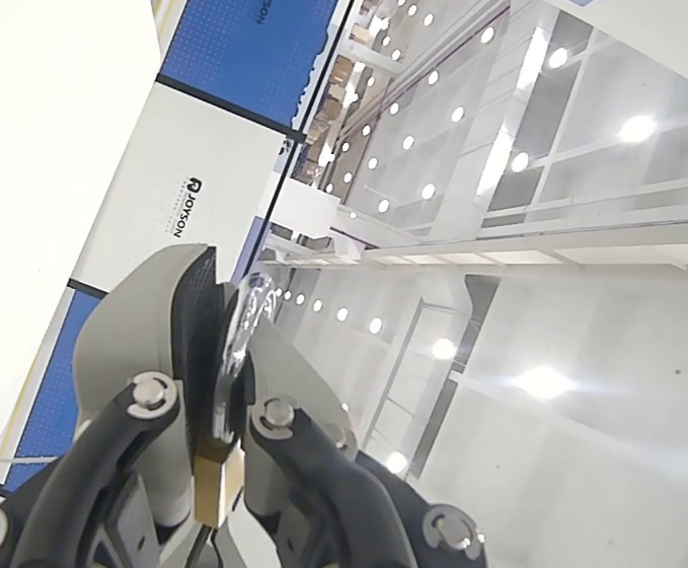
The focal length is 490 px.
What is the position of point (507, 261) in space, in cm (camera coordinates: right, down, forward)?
(147.6, -20.8, 494.5)

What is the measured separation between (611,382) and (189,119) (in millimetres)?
3832

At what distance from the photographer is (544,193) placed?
476.1 centimetres

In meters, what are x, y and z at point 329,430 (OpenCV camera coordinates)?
(-0.003, 0.029, 0.098)

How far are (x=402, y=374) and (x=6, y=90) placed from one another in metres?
5.694

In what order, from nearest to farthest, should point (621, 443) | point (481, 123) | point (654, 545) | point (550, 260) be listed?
point (654, 545), point (621, 443), point (550, 260), point (481, 123)

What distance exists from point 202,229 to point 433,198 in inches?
135.29

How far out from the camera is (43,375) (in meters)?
2.940

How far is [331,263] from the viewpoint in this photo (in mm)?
6293

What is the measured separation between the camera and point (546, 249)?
4373mm

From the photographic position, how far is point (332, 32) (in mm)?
3375

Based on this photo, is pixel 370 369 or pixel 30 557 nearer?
pixel 30 557

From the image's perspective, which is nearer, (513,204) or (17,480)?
(17,480)

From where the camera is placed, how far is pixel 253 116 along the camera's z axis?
328.0cm

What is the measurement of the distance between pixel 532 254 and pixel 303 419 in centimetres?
476.0

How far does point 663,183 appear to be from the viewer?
13.195 ft

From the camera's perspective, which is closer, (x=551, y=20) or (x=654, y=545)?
(x=654, y=545)

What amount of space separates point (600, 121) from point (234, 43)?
307.0 cm

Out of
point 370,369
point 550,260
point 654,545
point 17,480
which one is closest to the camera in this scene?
point 17,480

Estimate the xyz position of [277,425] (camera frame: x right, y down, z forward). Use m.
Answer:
(-0.012, 0.027, 0.092)

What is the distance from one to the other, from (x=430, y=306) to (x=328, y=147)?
230.5 centimetres

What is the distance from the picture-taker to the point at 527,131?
505.5cm

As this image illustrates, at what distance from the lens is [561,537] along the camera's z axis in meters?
4.292
